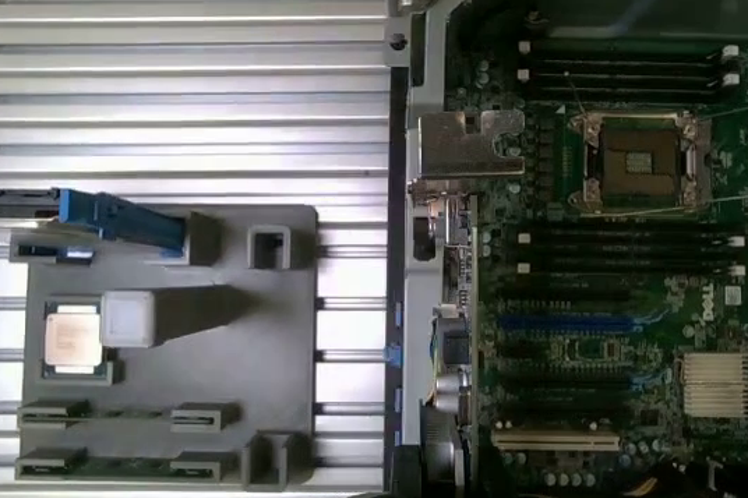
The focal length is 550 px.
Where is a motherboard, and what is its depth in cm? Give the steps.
Position in the image: (651, 269)
Edge pixels: (637, 42), (664, 459)
Size in pixels = sqrt((664 - 637)**2 + (459 - 42)**2) = 418 px
True size ~ 30.0 cm
Depth = focal length * true size / size in pixels = 550 * 30.0 / 418 = 39.5 cm
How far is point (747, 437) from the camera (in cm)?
38.4
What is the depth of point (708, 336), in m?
0.389
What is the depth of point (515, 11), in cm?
36.4
